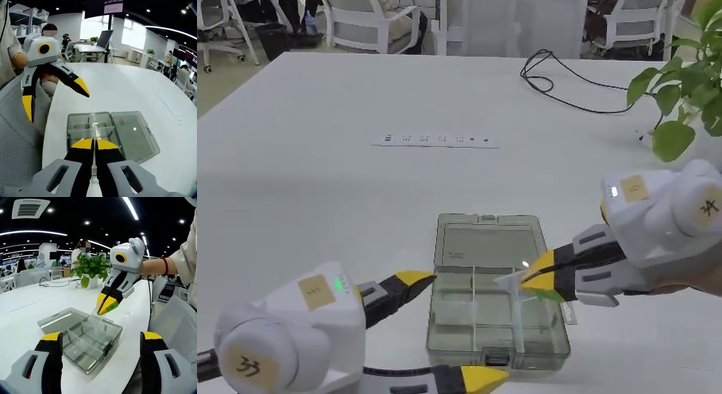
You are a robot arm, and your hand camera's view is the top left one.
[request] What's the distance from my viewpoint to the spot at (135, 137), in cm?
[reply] 20.6 cm
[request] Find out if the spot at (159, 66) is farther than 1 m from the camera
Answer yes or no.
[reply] Yes
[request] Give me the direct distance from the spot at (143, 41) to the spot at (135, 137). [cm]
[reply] 558.0 cm
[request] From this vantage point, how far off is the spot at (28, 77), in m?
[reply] 0.131 m
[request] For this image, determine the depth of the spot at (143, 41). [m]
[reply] 3.754 m
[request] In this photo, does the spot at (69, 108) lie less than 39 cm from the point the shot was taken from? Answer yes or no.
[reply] Yes
